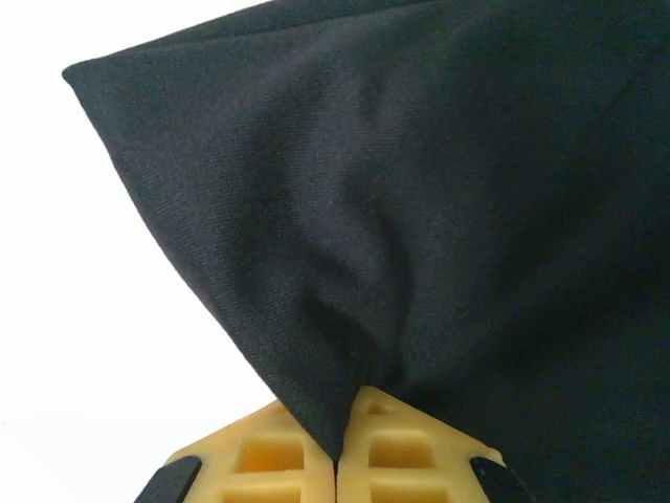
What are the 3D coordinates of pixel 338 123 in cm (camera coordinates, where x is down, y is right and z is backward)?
(-2.4, 0.1, -7.5)

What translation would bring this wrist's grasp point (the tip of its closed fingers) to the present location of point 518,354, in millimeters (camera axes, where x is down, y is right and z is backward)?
(-12, 44, -5)

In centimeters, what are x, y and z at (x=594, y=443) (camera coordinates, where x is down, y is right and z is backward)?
(4.9, 6.7, -10.6)

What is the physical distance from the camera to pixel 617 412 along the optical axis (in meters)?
0.10

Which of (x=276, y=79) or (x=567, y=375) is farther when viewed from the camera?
(x=567, y=375)

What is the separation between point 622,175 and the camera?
0.303 feet

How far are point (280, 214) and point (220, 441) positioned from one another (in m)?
0.04

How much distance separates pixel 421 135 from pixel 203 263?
0.152ft

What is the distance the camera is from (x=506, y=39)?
0.08 meters

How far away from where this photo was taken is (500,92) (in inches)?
3.24

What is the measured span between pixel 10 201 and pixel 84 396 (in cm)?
4.5

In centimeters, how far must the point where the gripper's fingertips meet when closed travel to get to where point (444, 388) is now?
2.6

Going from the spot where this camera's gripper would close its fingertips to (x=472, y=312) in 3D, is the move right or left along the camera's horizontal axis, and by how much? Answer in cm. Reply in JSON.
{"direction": "right", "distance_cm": 3.0}

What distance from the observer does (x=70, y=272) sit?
0.286ft

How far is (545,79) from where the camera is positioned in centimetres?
8.5

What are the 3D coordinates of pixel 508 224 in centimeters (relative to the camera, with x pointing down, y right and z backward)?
(-0.7, 3.7, -8.7)

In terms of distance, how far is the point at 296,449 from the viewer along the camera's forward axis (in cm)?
7.0

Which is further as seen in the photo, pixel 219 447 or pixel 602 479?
pixel 602 479

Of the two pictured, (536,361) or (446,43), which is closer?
(446,43)

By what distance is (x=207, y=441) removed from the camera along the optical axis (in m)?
0.07

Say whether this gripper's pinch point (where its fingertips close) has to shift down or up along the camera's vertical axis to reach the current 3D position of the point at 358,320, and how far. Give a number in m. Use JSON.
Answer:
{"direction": "up", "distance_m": 0.023}

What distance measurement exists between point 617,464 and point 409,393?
0.207 ft

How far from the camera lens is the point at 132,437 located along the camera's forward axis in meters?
0.10

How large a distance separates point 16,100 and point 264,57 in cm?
5.0

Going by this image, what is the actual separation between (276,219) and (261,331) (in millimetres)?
19
